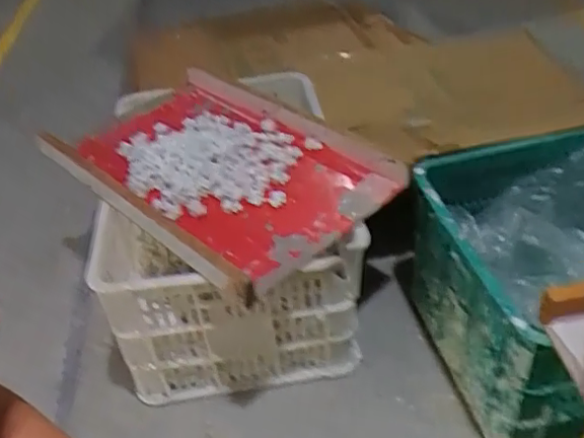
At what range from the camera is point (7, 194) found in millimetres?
1928

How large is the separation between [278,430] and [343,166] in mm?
458

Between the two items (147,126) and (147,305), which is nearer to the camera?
(147,305)

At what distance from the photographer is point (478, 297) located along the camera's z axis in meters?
0.912

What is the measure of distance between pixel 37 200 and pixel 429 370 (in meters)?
1.349

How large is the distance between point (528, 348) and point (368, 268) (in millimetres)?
519

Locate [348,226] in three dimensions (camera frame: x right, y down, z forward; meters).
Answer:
(0.086, 0.012, 0.926)

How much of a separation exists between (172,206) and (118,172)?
0.160 metres

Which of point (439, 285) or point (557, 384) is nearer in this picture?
point (557, 384)

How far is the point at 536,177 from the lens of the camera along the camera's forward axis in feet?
3.534

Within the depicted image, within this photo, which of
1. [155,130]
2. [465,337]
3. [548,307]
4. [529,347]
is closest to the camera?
[548,307]

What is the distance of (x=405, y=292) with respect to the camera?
3.960 feet

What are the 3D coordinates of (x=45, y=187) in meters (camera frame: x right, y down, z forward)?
(-0.756, -0.098, 1.865)

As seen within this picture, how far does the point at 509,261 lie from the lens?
111.7 centimetres

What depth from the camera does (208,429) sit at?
105.6 cm

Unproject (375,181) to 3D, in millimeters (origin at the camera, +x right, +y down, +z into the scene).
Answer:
(140, -62, 1020)

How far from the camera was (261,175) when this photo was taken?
40.42 inches

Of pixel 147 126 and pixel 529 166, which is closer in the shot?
pixel 529 166

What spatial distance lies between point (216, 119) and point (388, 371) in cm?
57.0

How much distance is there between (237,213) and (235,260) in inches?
3.94

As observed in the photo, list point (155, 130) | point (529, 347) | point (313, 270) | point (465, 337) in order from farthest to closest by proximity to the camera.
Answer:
point (155, 130) > point (465, 337) > point (313, 270) > point (529, 347)

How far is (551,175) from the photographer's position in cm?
107.1

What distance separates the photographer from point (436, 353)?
3.659 ft
